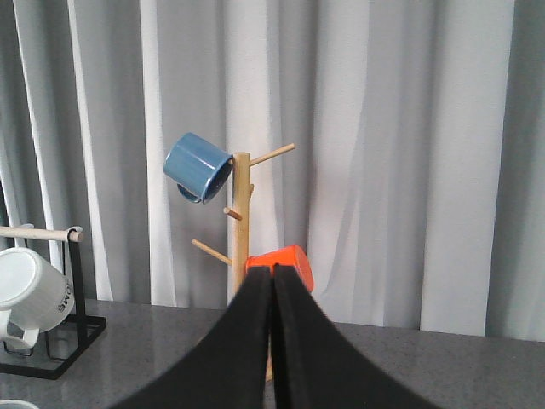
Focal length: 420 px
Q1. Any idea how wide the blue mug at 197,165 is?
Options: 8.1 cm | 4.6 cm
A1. 8.1 cm

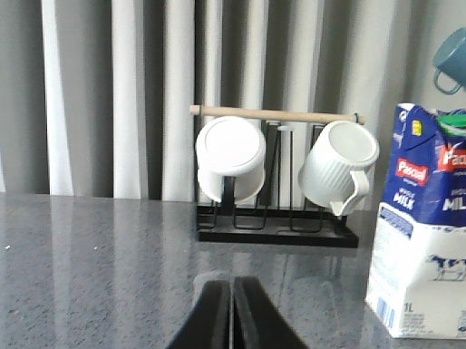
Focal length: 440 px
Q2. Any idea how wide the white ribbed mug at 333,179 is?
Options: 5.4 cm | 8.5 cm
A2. 8.5 cm

